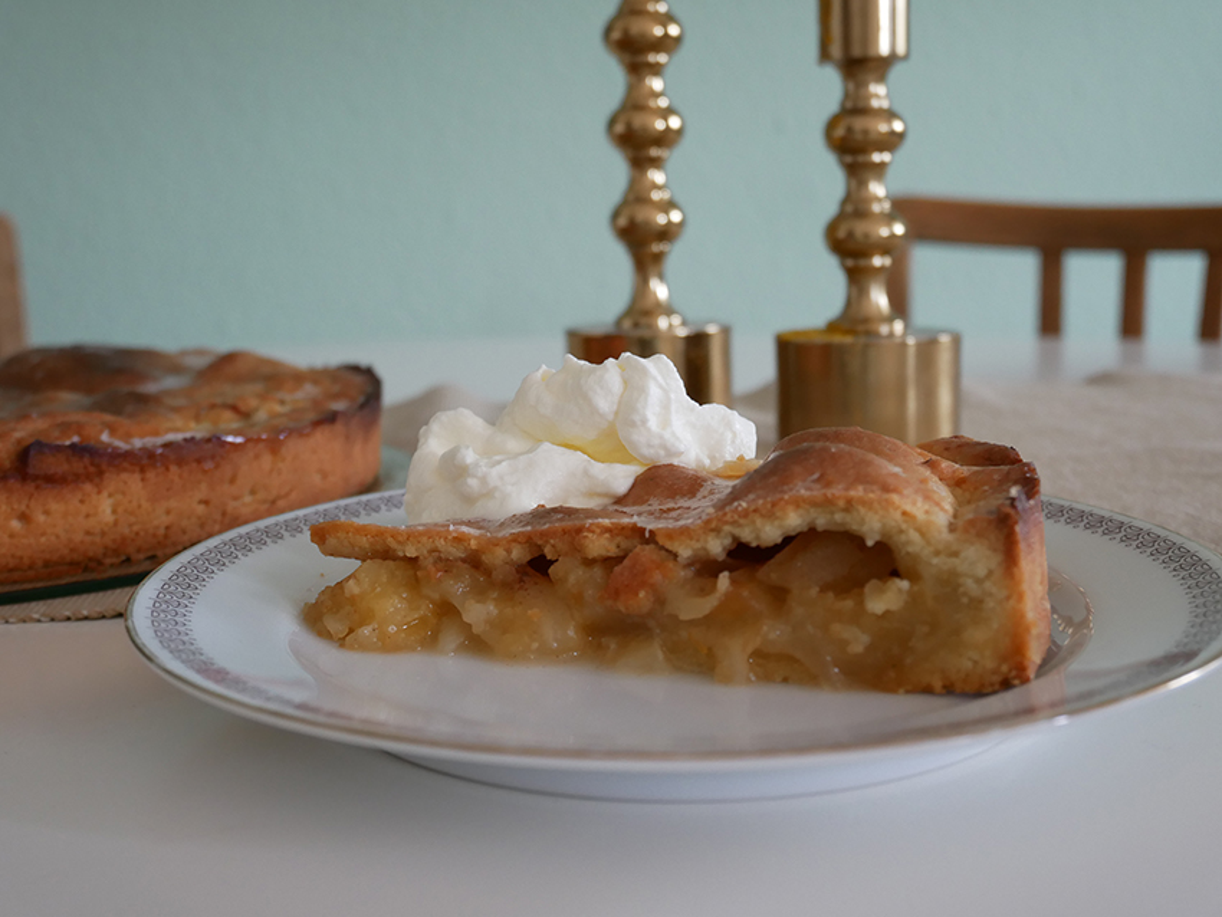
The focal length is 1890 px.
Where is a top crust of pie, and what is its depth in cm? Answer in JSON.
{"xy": [788, 498], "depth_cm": 31.7}
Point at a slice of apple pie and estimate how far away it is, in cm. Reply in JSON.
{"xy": [736, 574], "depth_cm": 33.1}
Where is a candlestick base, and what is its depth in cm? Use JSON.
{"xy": [869, 383], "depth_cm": 47.7}
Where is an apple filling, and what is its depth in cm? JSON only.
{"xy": [656, 611], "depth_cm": 33.3}
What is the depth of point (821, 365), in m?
0.480
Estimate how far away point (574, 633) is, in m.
0.335
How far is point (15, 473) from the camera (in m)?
0.391
